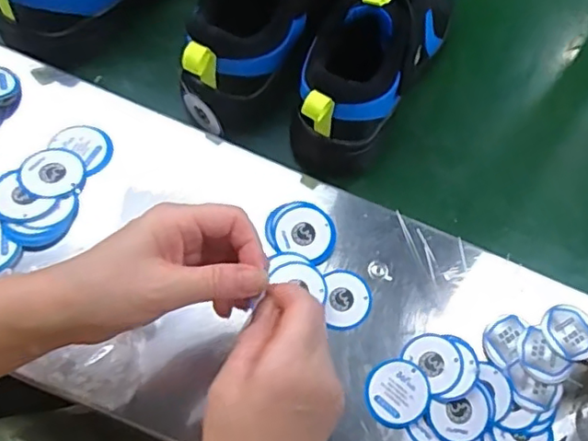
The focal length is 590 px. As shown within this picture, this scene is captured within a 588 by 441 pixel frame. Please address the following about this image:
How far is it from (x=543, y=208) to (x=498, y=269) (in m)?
0.106

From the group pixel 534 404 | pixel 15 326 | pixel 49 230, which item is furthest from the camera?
pixel 49 230

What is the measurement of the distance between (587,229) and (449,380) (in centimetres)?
23.2

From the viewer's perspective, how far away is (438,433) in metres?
0.440

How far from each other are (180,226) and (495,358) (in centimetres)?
27.7

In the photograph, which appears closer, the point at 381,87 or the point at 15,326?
the point at 15,326

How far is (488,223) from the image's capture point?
54.5 centimetres

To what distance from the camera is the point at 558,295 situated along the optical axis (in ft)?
1.613

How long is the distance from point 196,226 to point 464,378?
239mm

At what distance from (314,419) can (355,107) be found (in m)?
0.273

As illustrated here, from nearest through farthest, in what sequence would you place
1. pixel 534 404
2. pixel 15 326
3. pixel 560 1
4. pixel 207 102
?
pixel 15 326 < pixel 534 404 < pixel 207 102 < pixel 560 1

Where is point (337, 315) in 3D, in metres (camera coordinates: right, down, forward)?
(0.037, 0.077, 0.478)

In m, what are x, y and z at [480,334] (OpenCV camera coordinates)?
(0.156, 0.095, 0.475)

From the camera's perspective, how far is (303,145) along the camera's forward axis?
1.839 ft

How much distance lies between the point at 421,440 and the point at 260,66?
0.336m

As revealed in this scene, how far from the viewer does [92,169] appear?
52.3 centimetres

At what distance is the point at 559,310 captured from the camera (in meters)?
0.485

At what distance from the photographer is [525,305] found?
0.486 m

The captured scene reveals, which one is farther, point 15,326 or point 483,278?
point 483,278

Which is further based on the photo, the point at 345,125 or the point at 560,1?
the point at 560,1

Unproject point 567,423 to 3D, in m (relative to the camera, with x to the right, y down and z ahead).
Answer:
(0.221, 0.163, 0.451)

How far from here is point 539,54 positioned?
0.634m

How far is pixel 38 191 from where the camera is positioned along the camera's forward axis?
1.655ft
